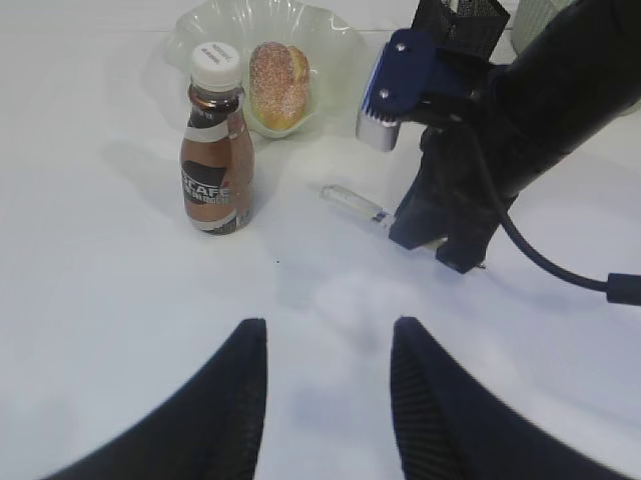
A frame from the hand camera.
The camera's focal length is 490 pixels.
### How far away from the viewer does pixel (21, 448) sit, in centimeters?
It's 31.6 cm away.

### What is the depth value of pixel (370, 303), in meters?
That's 0.415 m.

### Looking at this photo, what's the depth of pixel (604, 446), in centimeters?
Looks like 37.2 cm.

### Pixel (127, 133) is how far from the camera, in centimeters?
48.9 cm from the camera.

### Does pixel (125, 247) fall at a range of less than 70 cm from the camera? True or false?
true

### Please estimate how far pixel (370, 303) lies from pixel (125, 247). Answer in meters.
It's about 0.210 m.

